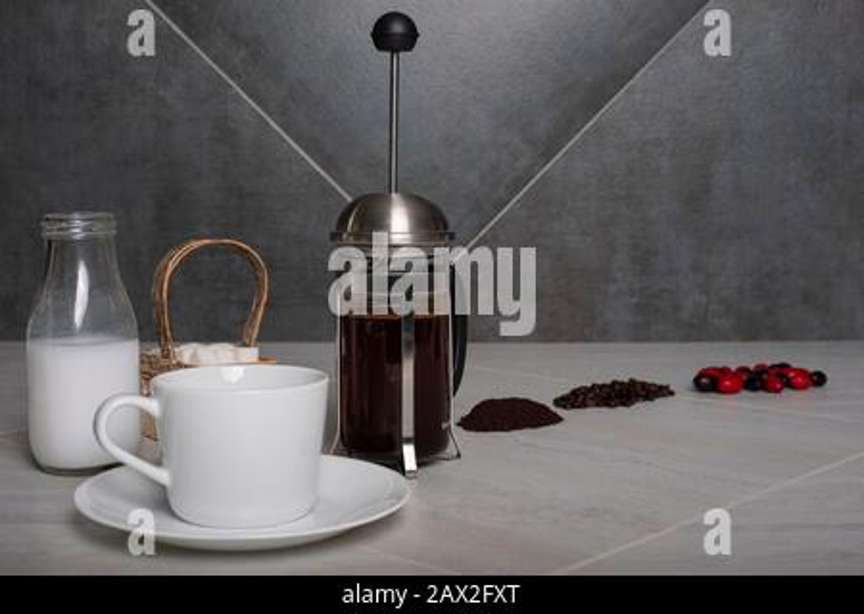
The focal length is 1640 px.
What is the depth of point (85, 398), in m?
0.936
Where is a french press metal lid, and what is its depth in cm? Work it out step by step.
Position in the image: (392, 202)
Edge pixels: (392, 244), (394, 12)
Apparent size = sqrt((394 - 392)^2 + (244 - 12)^2) = 232 px
Real size: about 13.3 cm
Distance = focal length * real size / apparent size = 1640 * 13.3 / 232 = 94.0 cm
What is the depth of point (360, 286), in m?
0.949
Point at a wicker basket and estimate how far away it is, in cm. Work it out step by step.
Position in the image: (164, 323)
Edge pixels: (144, 434), (244, 244)
Apparent size = sqrt((244 - 144)^2 + (434 - 244)^2) = 215 px
Real size: about 13.0 cm
Distance = focal length * real size / apparent size = 1640 * 13.0 / 215 = 99.2 cm
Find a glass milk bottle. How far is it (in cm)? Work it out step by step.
Position in the image: (79, 344)
Edge pixels: (75, 472), (83, 213)
Apparent size = sqrt((83 - 75)^2 + (472 - 213)^2) = 259 px
Real size: about 14.9 cm
Distance = focal length * real size / apparent size = 1640 * 14.9 / 259 = 94.3 cm
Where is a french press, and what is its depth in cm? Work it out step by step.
Position in the image: (392, 334)
Edge pixels: (392, 12), (408, 472)
Apparent size = sqrt((408 - 392)^2 + (472 - 12)^2) = 460 px
Real size: about 26.6 cm
Distance = focal length * real size / apparent size = 1640 * 26.6 / 460 = 94.8 cm
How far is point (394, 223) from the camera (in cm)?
92.8
